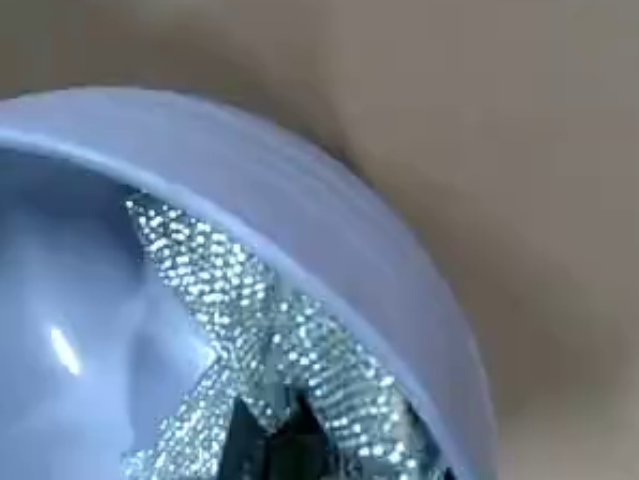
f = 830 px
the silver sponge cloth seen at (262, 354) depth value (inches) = 5.8
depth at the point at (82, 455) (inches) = 7.7
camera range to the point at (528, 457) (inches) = 7.6
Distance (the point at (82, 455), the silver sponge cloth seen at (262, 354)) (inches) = 2.8
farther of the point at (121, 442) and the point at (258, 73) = point at (121, 442)
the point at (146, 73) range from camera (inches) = 6.9
